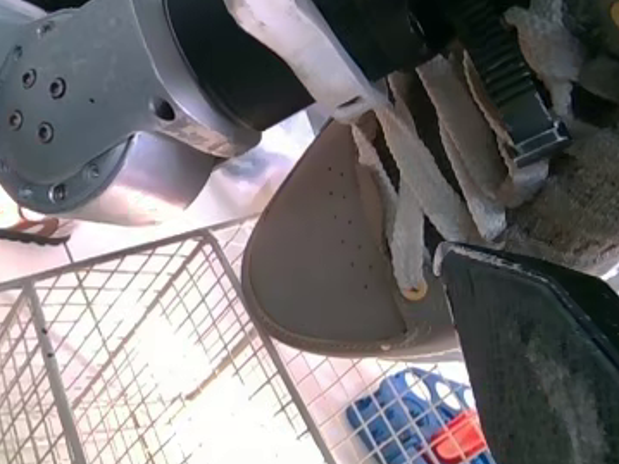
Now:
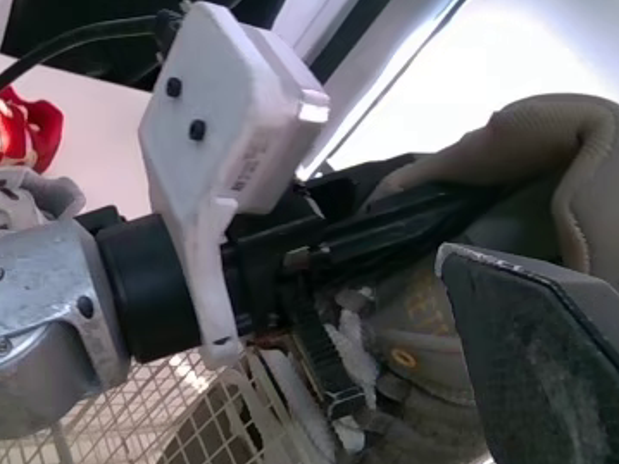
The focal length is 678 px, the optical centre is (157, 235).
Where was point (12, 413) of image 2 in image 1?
moved
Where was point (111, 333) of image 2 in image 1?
moved
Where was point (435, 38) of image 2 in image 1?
hidden
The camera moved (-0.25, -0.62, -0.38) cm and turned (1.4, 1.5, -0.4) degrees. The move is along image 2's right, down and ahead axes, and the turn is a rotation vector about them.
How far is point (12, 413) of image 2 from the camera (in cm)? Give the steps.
Same point in image 1: it moved, so can't triangulate
Estimated depth ~ 20.6 cm
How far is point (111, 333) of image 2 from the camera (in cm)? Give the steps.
Same point in image 1: it moved, so can't triangulate
Estimated depth ~ 20.9 cm
